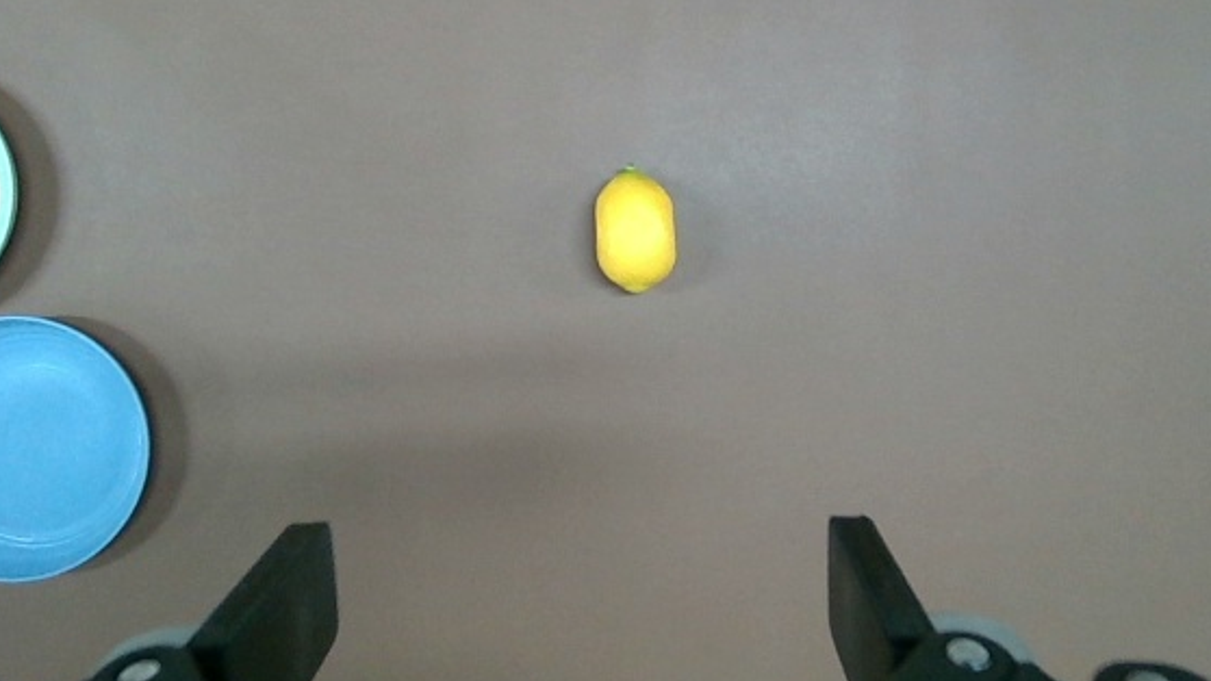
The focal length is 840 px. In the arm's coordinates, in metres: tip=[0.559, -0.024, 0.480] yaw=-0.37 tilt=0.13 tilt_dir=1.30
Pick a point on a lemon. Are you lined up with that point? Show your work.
Lemon: pixel (636, 233)
Where the gripper would land: (628, 310)
Offset right in the picture ~ 0.008 m
Offset up in the picture ~ 0.059 m
Picture right, in the arm's axes = (cos(yaw), sin(yaw)) = (cos(-0.37), sin(-0.37)) = (0.932, -0.362)
Picture up, in the arm's axes = (-sin(yaw), cos(yaw)) = (0.362, 0.932)
Move = offset right * picture right + offset up * picture up = 0.008 * (0.932, -0.362) + 0.059 * (0.362, 0.932) = (0.029, 0.052) m
Target = tip + move = (0.559, -0.024) + (0.029, 0.052) = (0.588, 0.028) m
Length of the move = sqrt(0.029**2 + 0.052**2) = 0.060 m
Lined up (within 0.02 m)? 0.060 >= 0.02, so no
